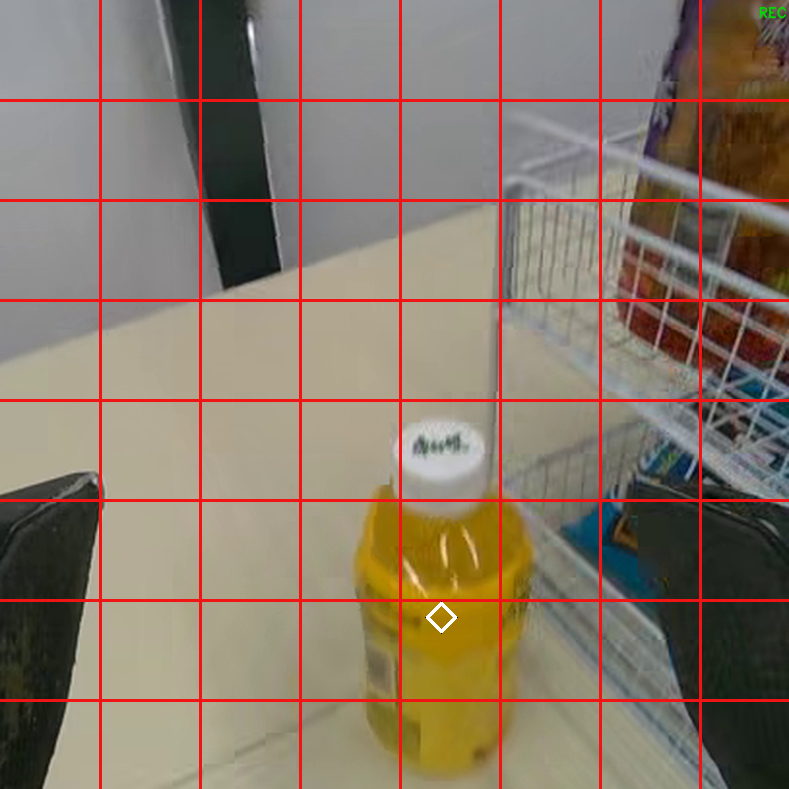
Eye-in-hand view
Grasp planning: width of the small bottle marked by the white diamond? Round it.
6 cm
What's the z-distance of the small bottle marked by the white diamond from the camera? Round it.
24 cm
